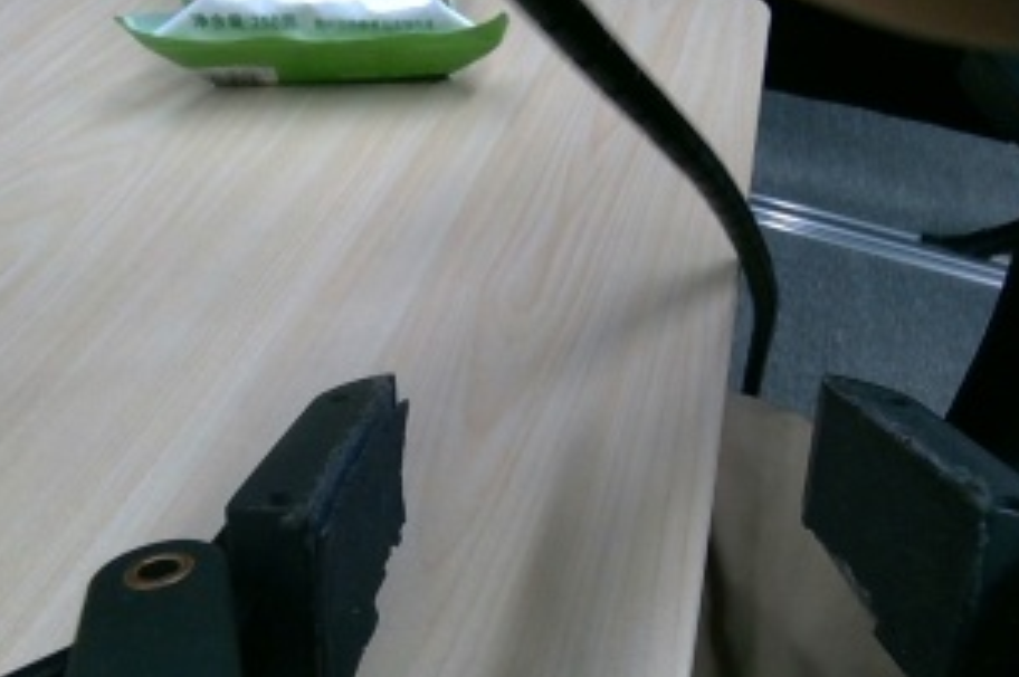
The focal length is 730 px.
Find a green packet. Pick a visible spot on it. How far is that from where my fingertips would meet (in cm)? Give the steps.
Where the fingertips would meet: at (605, 430), depth ≈ 11.4 cm
Green packet: at (259, 31), depth ≈ 27.8 cm
Forward = object depth - fingertip depth = 27.8 - 11.4 = 16.4 cm
Right of the fingertips ≈ -11.9 cm
Down from the fingertips ≈ -14.3 cm
Total distance = √(forward² + right² + down²) = √(16.4² + (-11.9)² + (-14.3)²) = 24.8 cm
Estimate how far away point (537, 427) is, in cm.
21.3
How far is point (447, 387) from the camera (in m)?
0.22
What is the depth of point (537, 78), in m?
0.34
